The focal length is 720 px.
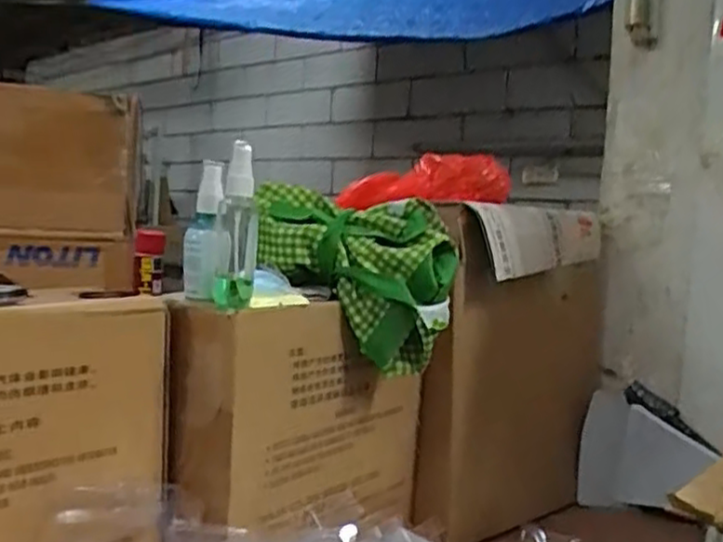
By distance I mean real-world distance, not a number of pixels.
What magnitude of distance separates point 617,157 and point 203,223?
63.4cm

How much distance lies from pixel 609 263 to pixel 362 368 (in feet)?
1.661

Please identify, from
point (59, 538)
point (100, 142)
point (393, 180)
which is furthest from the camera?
point (393, 180)

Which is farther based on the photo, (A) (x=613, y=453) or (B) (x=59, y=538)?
(A) (x=613, y=453)

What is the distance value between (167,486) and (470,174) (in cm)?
48.1

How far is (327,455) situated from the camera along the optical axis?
0.687 m

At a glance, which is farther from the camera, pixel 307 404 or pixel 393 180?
pixel 393 180

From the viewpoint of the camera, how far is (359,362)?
713 mm

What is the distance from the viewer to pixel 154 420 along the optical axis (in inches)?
24.17

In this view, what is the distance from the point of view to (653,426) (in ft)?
3.135

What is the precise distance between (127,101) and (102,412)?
14.25 inches

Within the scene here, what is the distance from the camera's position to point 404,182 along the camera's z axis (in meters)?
0.853

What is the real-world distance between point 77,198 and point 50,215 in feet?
0.130

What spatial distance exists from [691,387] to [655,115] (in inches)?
14.73

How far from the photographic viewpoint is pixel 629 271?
1040 millimetres

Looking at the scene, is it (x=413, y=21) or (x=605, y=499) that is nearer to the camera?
(x=605, y=499)

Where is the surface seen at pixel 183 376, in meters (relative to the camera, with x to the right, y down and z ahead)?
(-0.152, 0.090, 0.618)

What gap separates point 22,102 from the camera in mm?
717

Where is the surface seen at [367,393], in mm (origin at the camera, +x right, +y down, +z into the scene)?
(6, 124, 732)

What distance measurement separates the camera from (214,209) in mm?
632

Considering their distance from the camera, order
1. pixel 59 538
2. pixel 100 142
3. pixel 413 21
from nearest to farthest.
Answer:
pixel 59 538, pixel 100 142, pixel 413 21

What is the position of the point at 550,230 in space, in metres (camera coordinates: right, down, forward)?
(0.229, -0.049, 0.875)

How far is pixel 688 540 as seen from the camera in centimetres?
86.6
